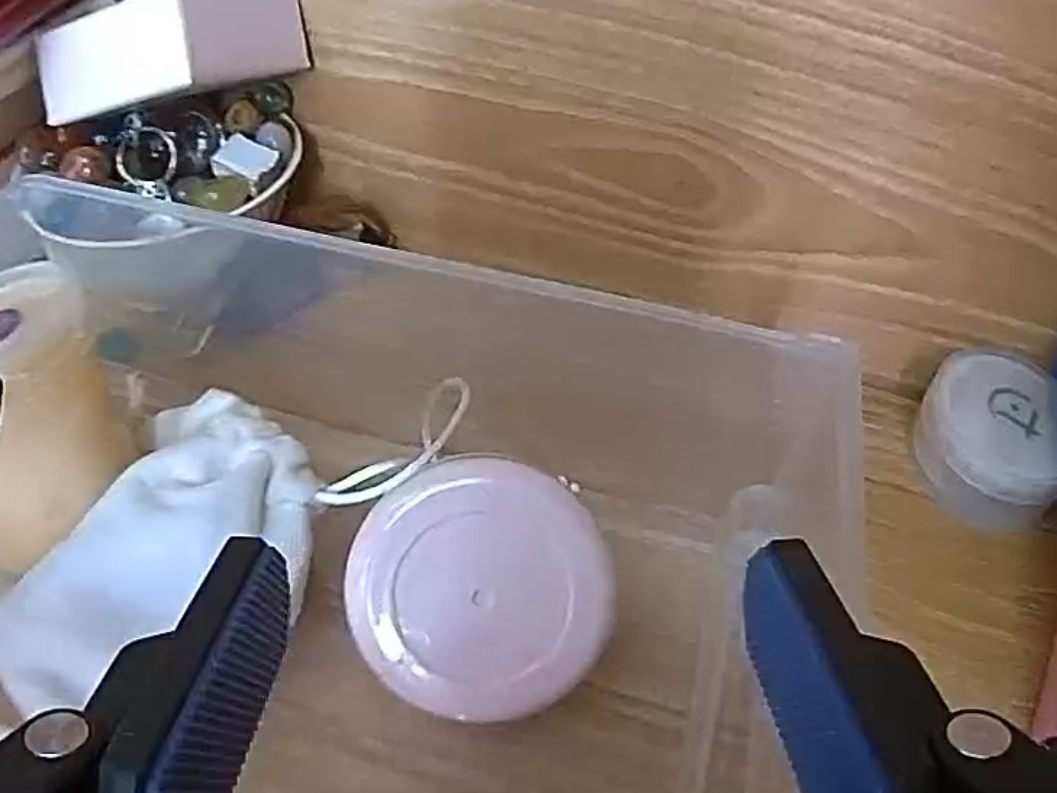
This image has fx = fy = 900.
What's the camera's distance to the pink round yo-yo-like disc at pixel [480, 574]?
191 mm, roughly.
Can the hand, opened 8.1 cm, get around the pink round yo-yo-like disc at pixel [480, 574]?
Yep.
